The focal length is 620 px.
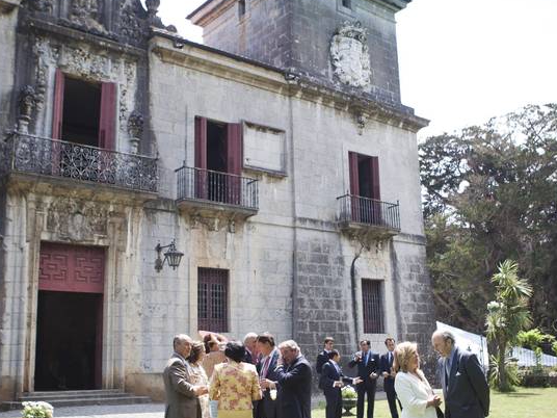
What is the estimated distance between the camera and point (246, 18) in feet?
72.6

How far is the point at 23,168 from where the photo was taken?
46.6ft

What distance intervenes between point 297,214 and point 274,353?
38.2 ft

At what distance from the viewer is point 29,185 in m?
14.1

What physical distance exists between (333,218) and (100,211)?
299 inches

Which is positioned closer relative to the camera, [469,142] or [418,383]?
[418,383]

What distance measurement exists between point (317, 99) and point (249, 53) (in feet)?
10.8

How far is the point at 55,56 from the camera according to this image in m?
15.5

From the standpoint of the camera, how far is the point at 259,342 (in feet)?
24.2

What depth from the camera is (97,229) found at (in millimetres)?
15119

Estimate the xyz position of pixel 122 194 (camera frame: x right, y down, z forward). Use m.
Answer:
(-3.84, -0.34, 15.18)

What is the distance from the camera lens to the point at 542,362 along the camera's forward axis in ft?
74.5

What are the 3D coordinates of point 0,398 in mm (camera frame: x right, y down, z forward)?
(-5916, 4039, 13109)

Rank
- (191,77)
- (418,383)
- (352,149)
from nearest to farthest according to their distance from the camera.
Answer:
(418,383) < (191,77) < (352,149)

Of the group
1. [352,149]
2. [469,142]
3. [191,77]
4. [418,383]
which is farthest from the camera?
[469,142]

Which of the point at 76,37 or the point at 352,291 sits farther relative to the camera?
the point at 352,291

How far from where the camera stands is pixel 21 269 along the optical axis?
13910 millimetres

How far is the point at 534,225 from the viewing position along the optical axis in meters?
29.8

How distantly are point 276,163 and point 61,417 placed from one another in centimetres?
976

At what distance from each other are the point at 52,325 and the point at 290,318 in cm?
780

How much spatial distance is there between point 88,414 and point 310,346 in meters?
7.32

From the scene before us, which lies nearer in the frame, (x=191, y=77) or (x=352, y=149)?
(x=191, y=77)

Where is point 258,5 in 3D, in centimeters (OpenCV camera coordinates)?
(-71, -712, 2169)
